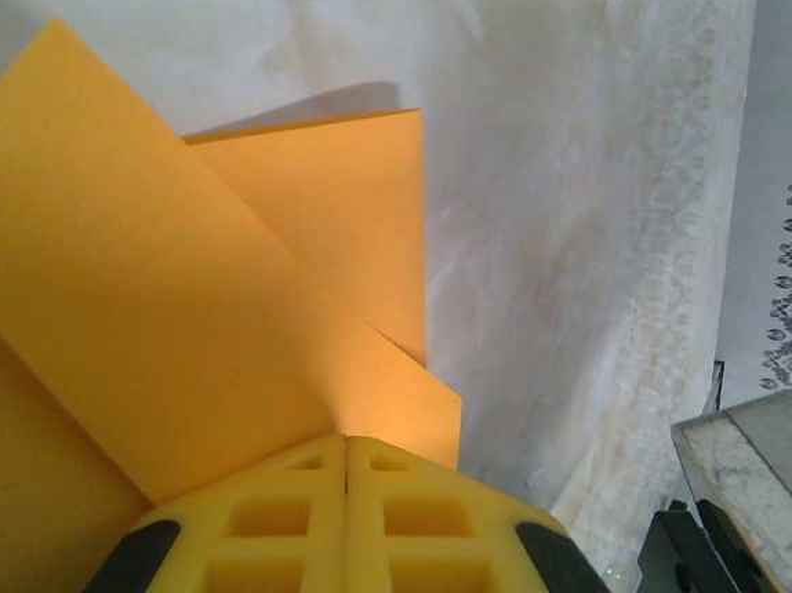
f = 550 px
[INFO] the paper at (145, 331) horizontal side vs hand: left
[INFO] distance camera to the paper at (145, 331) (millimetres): 65
